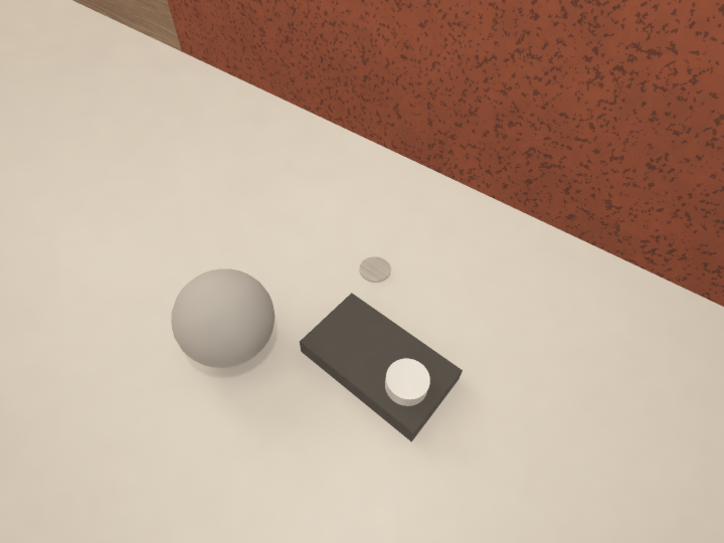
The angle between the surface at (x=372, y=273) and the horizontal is 0°.
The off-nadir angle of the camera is 39°.
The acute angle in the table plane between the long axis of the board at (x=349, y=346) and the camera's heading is 52°.
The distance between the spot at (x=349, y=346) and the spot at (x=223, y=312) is 7.6 centimetres.
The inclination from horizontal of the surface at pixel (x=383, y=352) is 0°.
